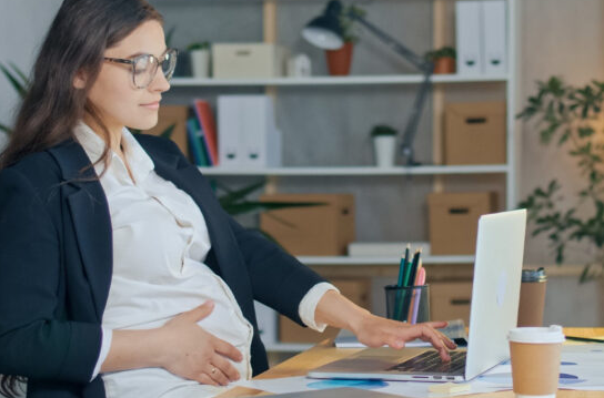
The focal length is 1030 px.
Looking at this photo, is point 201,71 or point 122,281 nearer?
point 122,281

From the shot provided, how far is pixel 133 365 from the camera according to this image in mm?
1663

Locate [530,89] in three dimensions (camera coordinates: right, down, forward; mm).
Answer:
(1001, -483, 4510)

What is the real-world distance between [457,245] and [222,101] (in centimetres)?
115

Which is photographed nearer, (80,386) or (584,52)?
(80,386)

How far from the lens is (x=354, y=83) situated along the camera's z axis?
457 centimetres

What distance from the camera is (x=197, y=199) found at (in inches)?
79.2

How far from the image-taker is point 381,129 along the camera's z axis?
14.4ft

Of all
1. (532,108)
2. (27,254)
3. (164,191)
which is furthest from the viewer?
(532,108)

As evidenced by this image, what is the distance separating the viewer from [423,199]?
15.0ft

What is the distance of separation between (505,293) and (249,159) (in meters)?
2.93

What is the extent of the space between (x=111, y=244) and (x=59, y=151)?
19 cm

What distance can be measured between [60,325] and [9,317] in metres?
0.08

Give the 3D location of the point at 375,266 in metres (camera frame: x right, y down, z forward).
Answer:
(0.33, 0.30, 4.63)

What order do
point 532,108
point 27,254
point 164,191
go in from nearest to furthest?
point 27,254, point 164,191, point 532,108

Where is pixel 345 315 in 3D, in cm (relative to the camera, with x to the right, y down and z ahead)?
(8, 22, 191)

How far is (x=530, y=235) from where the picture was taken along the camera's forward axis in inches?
172

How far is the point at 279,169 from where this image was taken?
436 centimetres

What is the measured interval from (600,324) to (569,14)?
1.36 m

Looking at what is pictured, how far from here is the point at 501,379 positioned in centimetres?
147

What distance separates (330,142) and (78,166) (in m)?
2.95

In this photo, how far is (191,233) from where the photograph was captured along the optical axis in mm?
1896

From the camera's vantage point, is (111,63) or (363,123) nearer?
(111,63)
